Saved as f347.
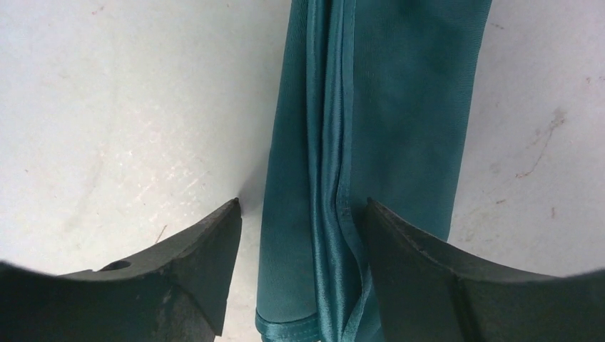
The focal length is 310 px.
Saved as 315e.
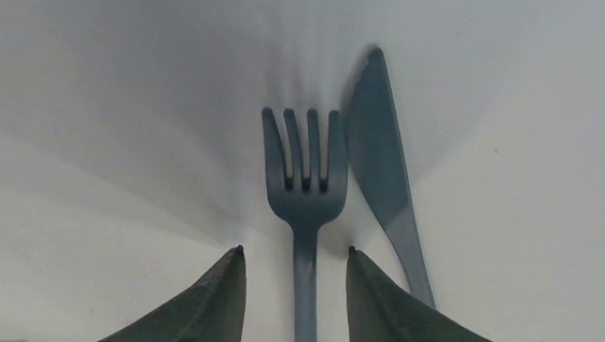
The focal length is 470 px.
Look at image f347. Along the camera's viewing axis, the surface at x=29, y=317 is 0.039 m out.
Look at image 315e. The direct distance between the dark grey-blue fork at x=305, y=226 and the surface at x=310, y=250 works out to 0.011 m.
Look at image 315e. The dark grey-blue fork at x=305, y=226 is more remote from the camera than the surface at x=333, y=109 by 0.025 m.
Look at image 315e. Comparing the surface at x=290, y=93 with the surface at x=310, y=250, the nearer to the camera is the surface at x=290, y=93.
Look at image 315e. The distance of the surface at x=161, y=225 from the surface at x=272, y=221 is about 0.037 m.
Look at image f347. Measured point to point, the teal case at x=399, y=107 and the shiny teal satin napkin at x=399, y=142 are 0.018 m apart.
